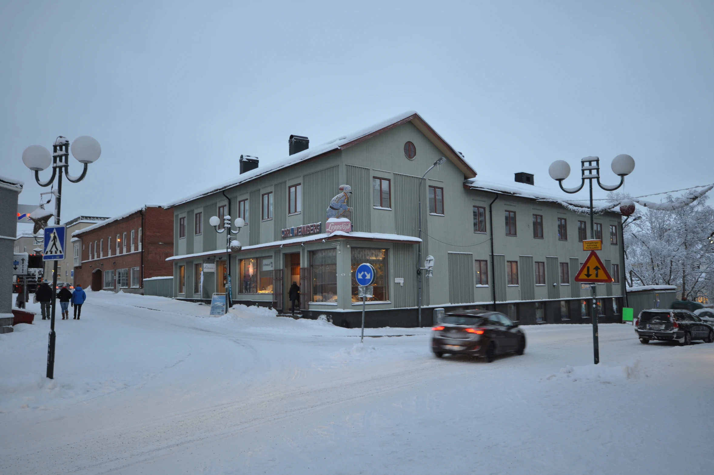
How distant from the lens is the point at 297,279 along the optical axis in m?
27.1

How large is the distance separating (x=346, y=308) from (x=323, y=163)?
6.77 meters

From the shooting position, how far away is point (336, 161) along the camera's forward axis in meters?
23.8

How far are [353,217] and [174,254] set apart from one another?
19.8 m

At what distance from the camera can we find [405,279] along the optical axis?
25188 mm

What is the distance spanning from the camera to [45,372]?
1094cm

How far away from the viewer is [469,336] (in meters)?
13.5

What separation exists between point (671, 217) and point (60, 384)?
2094 inches

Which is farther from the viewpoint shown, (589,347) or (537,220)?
(537,220)

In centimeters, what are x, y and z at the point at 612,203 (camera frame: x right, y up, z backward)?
(874, 117, -1795)

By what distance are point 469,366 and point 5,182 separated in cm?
1426

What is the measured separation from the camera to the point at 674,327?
19.2 meters

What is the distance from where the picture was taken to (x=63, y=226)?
34.7 ft

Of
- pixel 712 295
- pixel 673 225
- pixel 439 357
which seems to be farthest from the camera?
pixel 712 295

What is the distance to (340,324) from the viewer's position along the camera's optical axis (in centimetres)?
2298

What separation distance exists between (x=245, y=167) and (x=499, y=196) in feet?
55.9

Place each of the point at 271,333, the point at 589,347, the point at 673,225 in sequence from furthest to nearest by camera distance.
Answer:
the point at 673,225 > the point at 271,333 > the point at 589,347

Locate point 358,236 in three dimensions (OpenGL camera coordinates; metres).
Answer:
(0.05, 0.03, -22.69)

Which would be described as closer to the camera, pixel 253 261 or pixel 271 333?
pixel 271 333

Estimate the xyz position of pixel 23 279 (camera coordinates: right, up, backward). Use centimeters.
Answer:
(-1628, -203, -2566)

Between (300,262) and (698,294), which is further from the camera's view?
(698,294)

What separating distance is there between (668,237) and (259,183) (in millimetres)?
39274

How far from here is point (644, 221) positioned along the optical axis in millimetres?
50906
